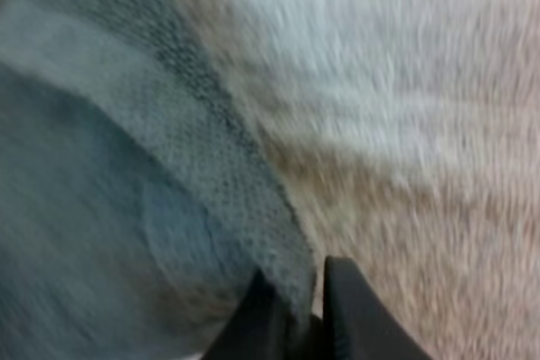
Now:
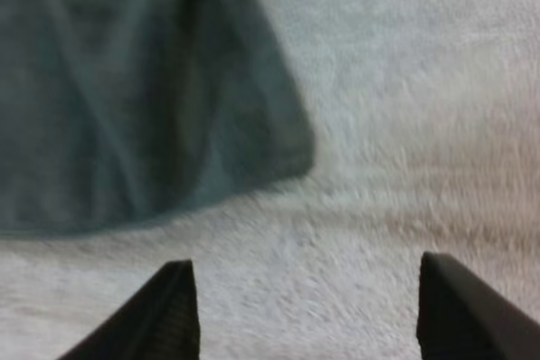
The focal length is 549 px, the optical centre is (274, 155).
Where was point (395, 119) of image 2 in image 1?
[382, 17]
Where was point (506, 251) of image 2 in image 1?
[514, 231]
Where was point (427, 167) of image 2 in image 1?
[419, 97]
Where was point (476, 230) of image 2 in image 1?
[476, 197]
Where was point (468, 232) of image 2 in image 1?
[465, 200]
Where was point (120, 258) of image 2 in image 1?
out of view
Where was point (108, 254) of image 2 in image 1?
out of view
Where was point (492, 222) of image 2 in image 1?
[502, 187]
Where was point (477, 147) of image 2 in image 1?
[496, 75]
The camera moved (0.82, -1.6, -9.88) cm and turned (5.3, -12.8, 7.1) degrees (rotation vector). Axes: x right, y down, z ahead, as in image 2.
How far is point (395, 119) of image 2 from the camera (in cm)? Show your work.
Match in image 1: (382, 17)
Lens distortion: small
With the camera's turn undone = (382, 17) rotated by (-5.3, 12.8, -7.1) degrees = (497, 42)
Disparity in x = 497 - 395 = 102 px
Pixels from centre = 497 - 274 = 223 px
Depth = (focal length * move right - pixels from centre * move ahead) / disparity = (549 * 0.82 - 223 * (-9.88)) / 102 = (450.18 - (-2203.24)) / 102 = 2653.42 / 102 = 26.0 cm
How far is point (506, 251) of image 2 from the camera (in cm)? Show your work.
Match in image 1: (514, 231)
Lens distortion: small
With the camera's turn undone = (514, 231) rotated by (-5.3, 12.8, -7.1) degrees = (697, 255)
Disparity in x = 697 - 506 = 191 px
Pixels from centre = 697 - 274 = 423 px
Depth = (focal length * move right - pixels from centre * move ahead) / disparity = (549 * 0.82 - 423 * (-9.88)) / 191 = (450.18 - (-4179.24)) / 191 = 4629.42 / 191 = 24.2 cm
